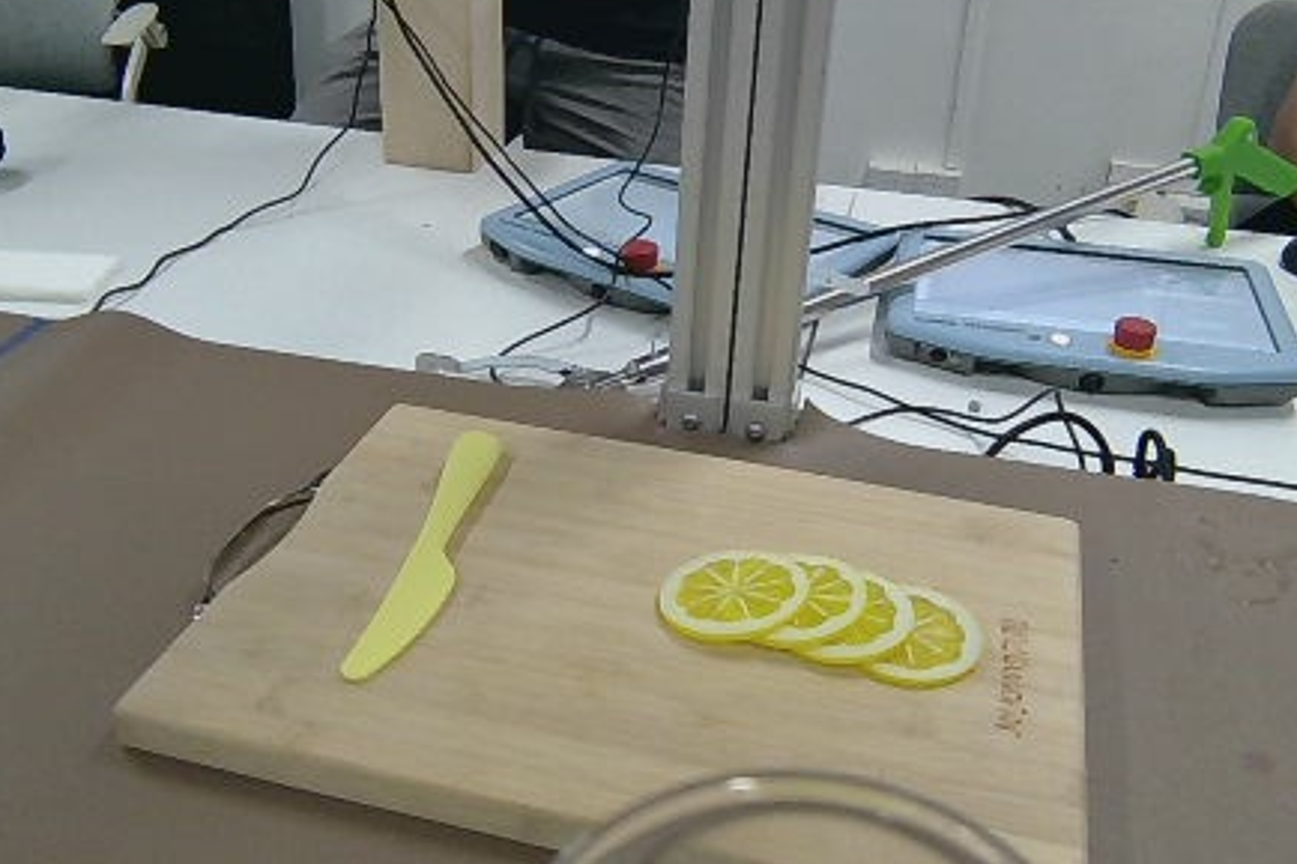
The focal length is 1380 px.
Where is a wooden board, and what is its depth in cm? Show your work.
Pixel: (545, 707)
Opposite edges: (235, 585), (1081, 726)
Size in the image = sqrt((1081 - 235)^2 + (726 - 585)^2) = 858 px
Actual size ≈ 32.4 cm
Distance = focal length * actual size / size in the image = 1380 * 32.4 / 858 = 52.1 cm
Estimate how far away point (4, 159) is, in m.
1.32
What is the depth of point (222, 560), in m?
0.59
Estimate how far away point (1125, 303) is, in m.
1.05
